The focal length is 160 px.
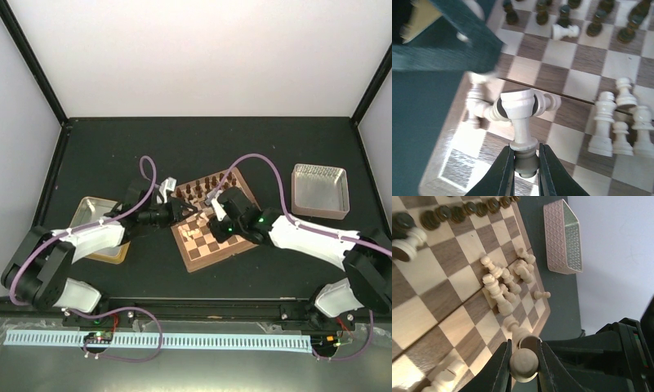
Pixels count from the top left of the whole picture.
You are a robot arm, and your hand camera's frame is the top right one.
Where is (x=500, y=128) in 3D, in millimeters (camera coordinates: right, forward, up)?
(-22, 164, -30)

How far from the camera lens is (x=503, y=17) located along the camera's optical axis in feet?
0.639

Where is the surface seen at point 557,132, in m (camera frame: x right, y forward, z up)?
(0.035, 0.152, -0.033)

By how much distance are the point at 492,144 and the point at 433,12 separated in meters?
0.217

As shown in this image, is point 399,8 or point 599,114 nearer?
point 399,8

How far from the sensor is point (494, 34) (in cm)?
7.1

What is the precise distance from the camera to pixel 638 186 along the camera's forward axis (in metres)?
0.131

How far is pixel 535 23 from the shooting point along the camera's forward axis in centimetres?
18.5

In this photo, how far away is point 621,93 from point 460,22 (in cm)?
13.9

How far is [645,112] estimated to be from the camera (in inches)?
5.18

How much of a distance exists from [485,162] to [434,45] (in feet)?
0.622

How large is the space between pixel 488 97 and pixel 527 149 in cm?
10.4

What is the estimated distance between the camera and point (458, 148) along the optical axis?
16.8 centimetres

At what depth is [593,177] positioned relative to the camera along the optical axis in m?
0.139

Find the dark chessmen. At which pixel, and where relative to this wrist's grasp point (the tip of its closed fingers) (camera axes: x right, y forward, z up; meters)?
(594, 25), offset (0.069, 0.060, 0.105)

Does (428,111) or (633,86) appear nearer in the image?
(633,86)

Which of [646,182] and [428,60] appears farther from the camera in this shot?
[646,182]

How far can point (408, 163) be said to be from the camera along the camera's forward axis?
0.202m
